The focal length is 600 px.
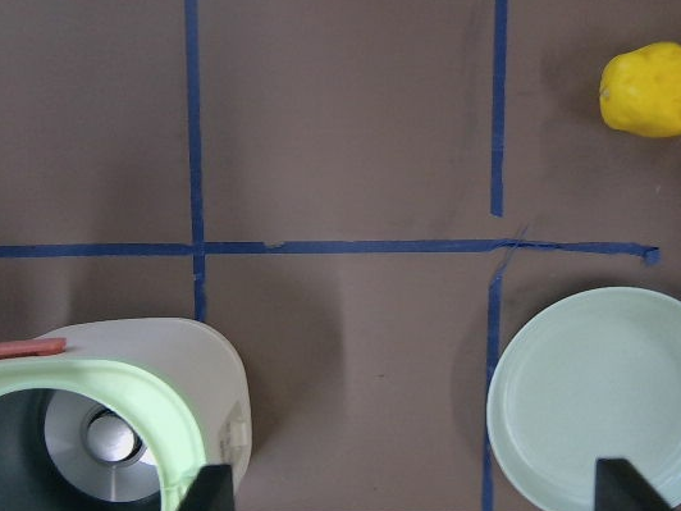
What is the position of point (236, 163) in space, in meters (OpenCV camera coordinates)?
(-0.085, -0.076, 0.493)

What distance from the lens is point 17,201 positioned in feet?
1.673

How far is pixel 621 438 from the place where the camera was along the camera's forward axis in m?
0.488

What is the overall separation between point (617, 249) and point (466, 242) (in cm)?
12.3

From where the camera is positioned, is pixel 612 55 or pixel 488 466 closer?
pixel 612 55

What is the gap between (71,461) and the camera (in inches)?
19.06

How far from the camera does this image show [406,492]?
51.4 cm

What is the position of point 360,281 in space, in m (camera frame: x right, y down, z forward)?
(0.017, 0.021, 0.496)

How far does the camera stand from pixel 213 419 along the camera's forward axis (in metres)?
0.384

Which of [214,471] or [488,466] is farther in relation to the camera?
[488,466]

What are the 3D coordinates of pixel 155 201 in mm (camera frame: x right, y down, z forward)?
(-153, -45, 501)

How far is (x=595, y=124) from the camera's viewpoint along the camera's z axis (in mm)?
468

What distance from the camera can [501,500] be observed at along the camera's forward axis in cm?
50.8

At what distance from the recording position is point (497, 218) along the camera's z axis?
0.482 meters

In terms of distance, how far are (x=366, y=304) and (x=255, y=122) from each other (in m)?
0.175

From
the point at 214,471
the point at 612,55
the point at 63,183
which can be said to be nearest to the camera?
the point at 214,471

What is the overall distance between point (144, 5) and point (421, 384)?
38.3 centimetres

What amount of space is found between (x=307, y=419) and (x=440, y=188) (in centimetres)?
22.6

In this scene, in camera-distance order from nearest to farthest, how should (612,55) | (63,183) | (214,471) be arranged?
(214,471) < (612,55) < (63,183)

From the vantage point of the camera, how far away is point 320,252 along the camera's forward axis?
1.627 feet

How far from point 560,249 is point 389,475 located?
0.792 ft

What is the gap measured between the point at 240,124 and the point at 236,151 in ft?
0.072

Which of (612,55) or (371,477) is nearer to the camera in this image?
(612,55)
